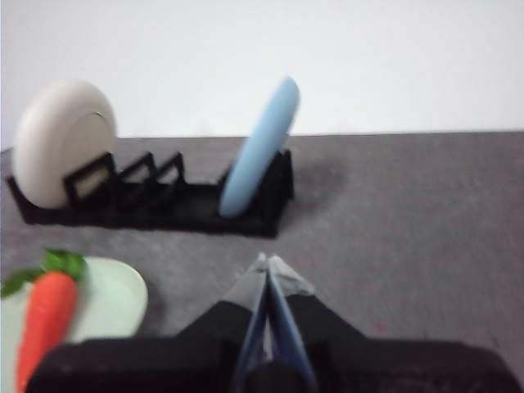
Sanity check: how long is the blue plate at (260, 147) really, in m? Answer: around 0.177 meters
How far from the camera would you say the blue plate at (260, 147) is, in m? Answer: around 0.395 meters
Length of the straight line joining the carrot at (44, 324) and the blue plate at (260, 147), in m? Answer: around 0.260 meters
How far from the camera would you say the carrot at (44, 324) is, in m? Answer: around 0.327 meters
